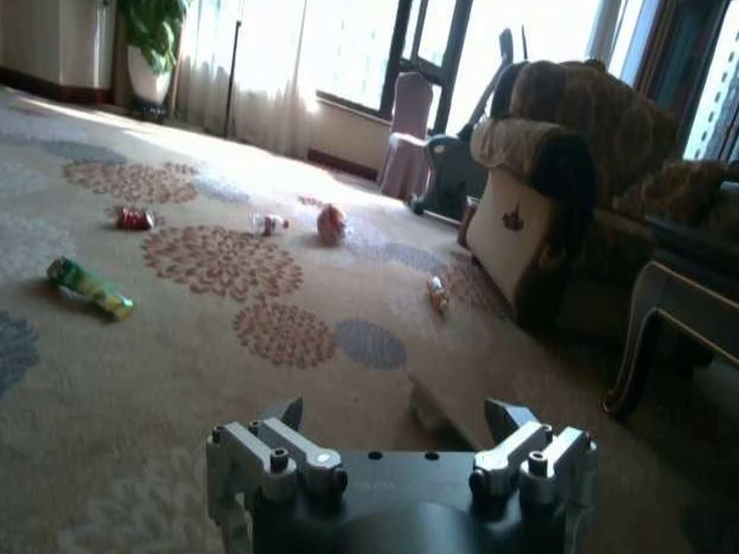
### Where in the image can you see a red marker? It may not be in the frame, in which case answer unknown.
unknown

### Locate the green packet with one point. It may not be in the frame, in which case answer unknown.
(90,287)

